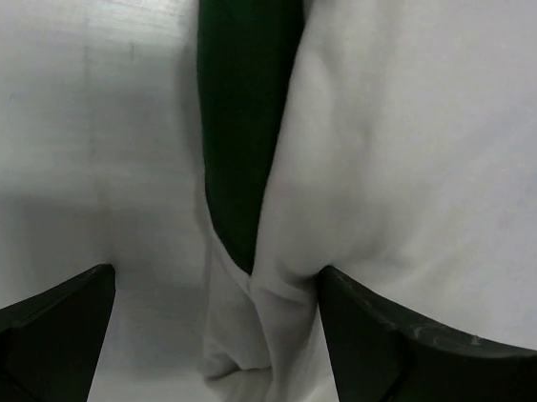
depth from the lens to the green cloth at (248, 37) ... 11.3cm.
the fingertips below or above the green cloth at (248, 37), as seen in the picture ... Below.
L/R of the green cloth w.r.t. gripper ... Right.
